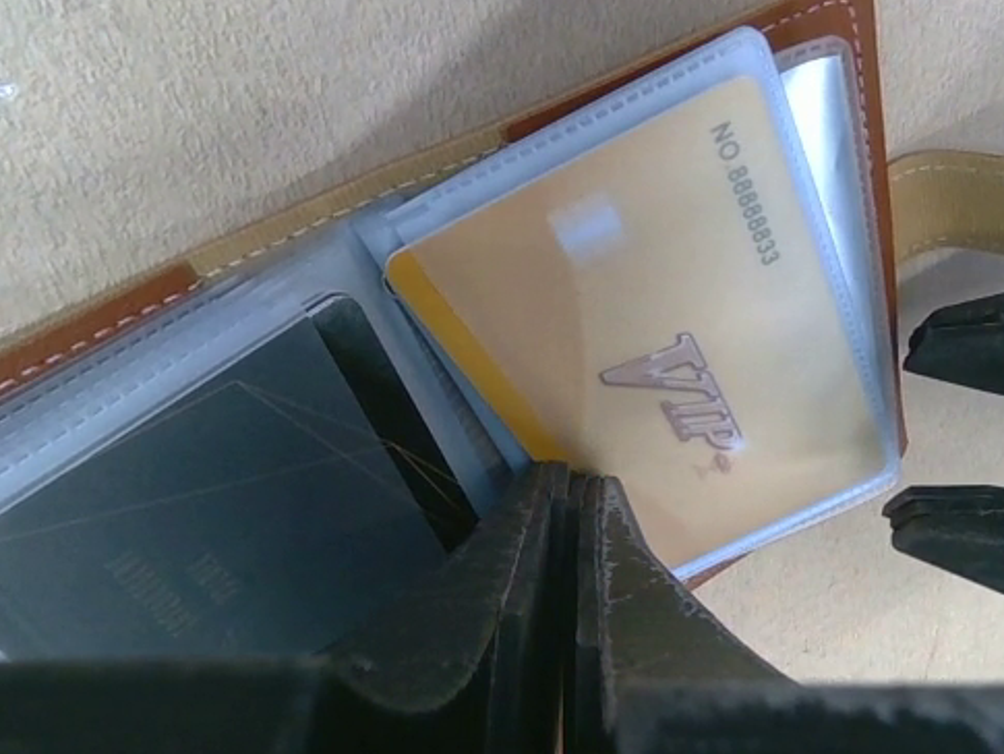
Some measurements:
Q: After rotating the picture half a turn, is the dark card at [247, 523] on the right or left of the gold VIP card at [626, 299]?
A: right
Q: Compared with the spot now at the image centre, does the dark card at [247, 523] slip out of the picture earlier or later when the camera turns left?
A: later
